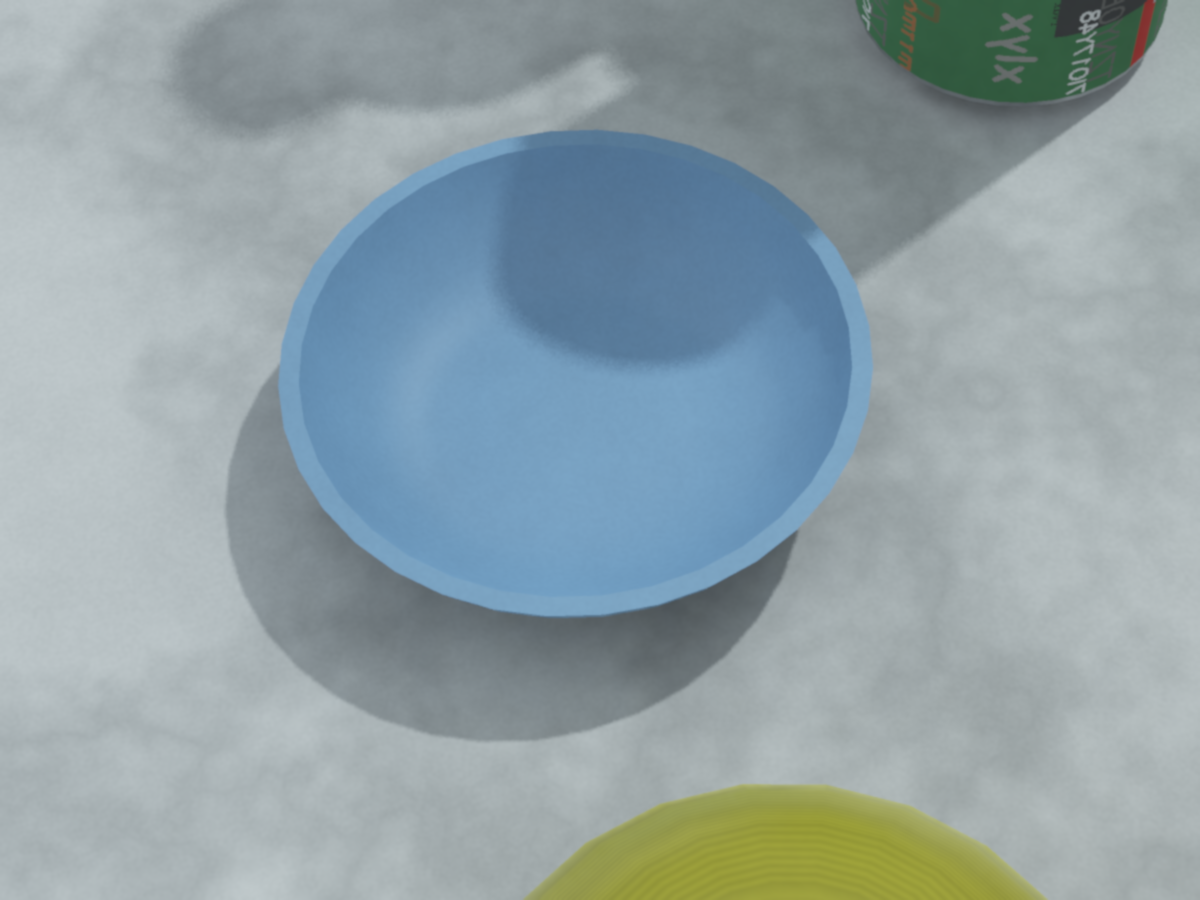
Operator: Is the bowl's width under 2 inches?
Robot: no
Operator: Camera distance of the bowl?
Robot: The bowl sits about 13.8 inches away.
